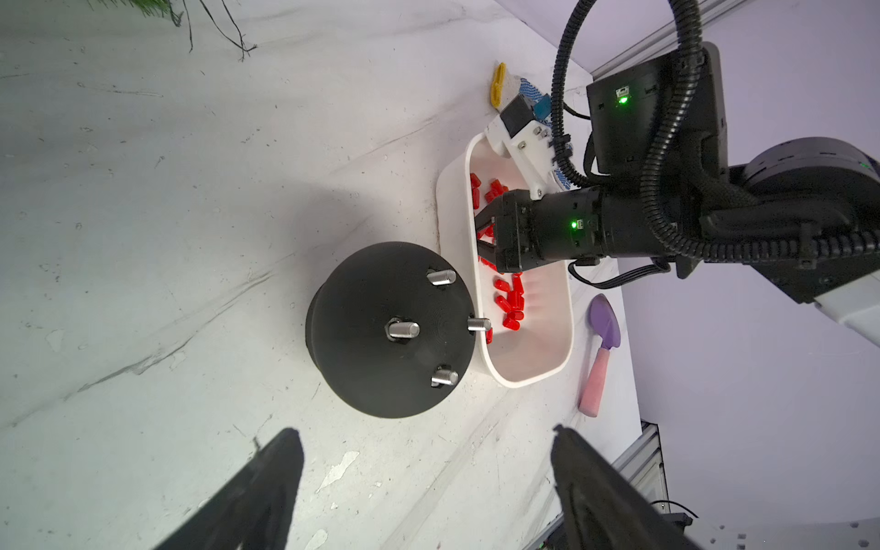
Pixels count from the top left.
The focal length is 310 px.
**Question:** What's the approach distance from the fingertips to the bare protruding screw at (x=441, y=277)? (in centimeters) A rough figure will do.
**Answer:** Approx. 11 centimeters.

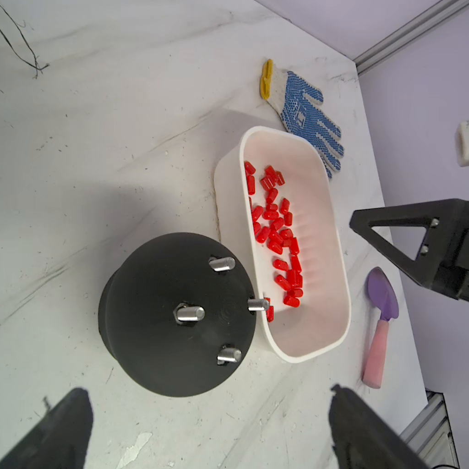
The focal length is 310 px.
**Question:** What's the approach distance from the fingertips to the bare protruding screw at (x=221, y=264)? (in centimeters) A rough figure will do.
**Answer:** Approx. 12 centimeters.

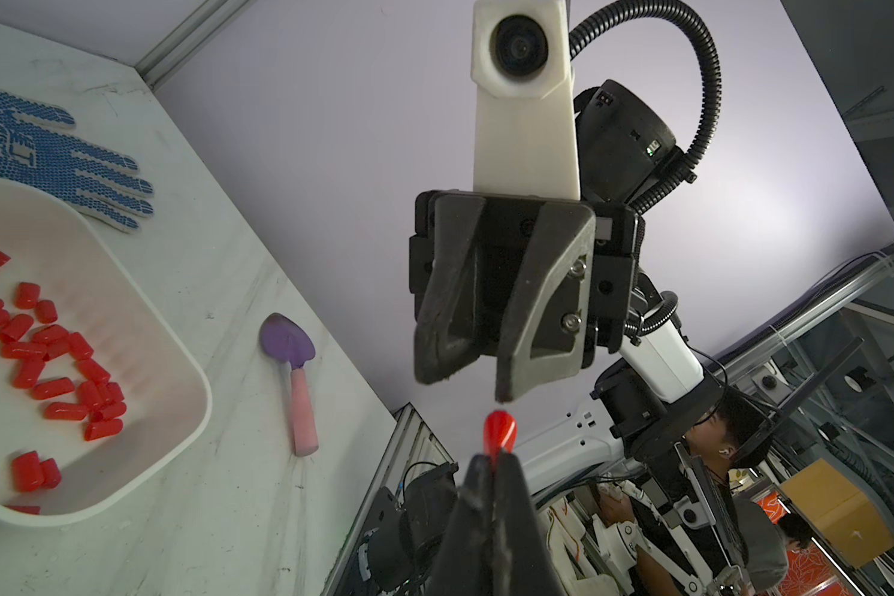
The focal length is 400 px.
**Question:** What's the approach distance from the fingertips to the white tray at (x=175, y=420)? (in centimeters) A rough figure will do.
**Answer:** Approx. 19 centimeters.

